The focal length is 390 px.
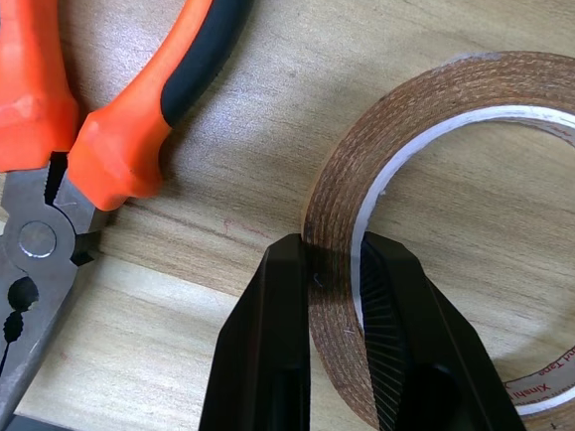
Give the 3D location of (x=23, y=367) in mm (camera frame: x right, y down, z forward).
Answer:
(-69, 40, 102)

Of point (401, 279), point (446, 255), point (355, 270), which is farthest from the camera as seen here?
point (446, 255)

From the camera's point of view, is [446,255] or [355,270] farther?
[446,255]

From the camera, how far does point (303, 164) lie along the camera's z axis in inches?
4.24

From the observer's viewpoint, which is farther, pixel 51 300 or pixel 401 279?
pixel 51 300

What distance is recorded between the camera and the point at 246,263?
0.370 ft

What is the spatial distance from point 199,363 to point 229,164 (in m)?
0.062

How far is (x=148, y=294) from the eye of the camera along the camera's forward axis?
114 mm

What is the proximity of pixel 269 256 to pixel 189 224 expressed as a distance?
3.8 cm

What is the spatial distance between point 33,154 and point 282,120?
0.061 m

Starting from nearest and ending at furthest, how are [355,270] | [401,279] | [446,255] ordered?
[401,279] → [355,270] → [446,255]

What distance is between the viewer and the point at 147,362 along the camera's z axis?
0.119 metres

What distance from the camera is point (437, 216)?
0.116 metres

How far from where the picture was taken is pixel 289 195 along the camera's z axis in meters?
0.110

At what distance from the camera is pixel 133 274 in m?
0.113

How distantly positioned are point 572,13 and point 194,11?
0.326 feet

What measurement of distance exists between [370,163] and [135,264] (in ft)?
0.234

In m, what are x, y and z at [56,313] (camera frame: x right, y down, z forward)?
(-0.059, 0.025, 0.100)

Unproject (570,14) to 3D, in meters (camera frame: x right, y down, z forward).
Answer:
(0.076, -0.054, 0.103)

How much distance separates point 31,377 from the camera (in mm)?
105

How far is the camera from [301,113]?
0.342 ft

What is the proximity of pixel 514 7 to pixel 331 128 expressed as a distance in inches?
2.30
